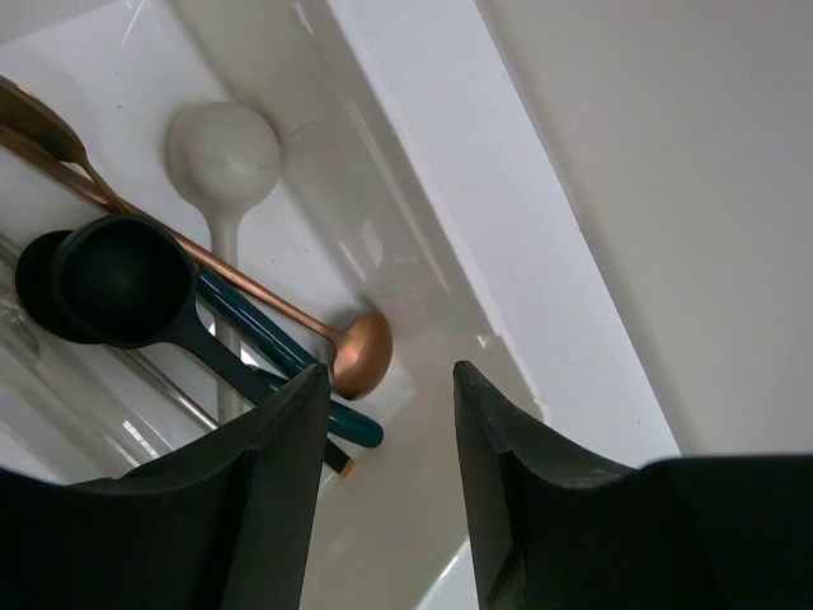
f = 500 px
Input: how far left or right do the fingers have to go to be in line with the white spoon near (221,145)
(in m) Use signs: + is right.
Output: -0.071
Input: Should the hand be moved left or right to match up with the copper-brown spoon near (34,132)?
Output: left
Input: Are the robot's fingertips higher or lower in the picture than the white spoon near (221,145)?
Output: lower
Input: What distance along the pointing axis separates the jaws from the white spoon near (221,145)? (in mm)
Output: 102
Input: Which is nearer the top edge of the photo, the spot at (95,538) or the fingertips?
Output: the fingertips
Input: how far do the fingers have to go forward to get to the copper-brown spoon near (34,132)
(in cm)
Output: 7.4
